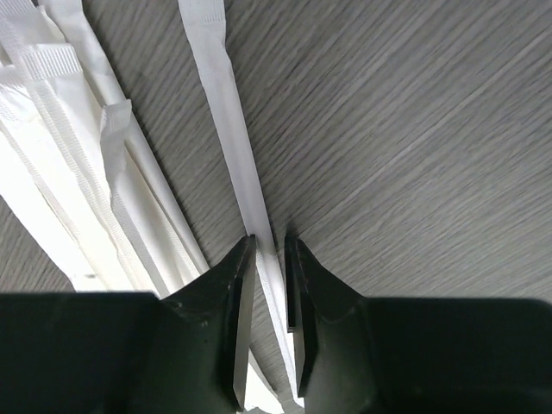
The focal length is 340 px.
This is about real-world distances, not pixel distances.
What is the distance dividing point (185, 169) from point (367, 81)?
0.245 feet

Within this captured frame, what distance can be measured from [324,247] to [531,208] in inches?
3.25

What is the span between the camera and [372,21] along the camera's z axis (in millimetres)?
99

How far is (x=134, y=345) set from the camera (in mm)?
36

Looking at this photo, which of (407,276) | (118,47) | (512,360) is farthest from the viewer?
(407,276)

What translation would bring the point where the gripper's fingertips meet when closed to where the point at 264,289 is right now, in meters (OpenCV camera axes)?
(-0.004, 0.023, 0.017)

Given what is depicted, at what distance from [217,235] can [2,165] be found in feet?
0.303

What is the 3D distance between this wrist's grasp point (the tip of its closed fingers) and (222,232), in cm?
2.3

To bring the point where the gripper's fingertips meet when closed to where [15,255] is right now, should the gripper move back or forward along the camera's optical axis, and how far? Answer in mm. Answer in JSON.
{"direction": "forward", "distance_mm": 22}

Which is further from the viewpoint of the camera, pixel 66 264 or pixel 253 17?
pixel 66 264

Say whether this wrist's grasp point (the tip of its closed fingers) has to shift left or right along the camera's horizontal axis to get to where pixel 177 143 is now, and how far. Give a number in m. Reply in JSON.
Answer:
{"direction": "left", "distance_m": 0.035}

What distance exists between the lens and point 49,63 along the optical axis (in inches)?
4.02

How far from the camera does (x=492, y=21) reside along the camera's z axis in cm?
9.7

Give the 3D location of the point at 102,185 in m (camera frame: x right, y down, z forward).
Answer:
(-0.064, -0.008, 0.123)

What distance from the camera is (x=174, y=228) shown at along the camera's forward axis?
0.474 ft

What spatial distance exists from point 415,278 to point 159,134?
0.418 feet

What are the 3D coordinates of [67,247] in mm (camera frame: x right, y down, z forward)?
(-102, 20, 163)

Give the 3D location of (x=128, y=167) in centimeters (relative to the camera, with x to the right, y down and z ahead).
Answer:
(-5.5, -1.4, 12.5)

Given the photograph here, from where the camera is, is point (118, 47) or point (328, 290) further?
point (118, 47)

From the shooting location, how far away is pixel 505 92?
10.8 centimetres

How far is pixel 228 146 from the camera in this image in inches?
4.94

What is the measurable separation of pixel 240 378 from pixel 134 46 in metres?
0.110

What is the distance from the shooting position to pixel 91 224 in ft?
0.447

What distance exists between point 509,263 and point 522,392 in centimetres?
14.3

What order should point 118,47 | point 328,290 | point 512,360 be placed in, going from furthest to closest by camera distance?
1. point 118,47
2. point 328,290
3. point 512,360

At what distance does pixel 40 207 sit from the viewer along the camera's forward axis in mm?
149
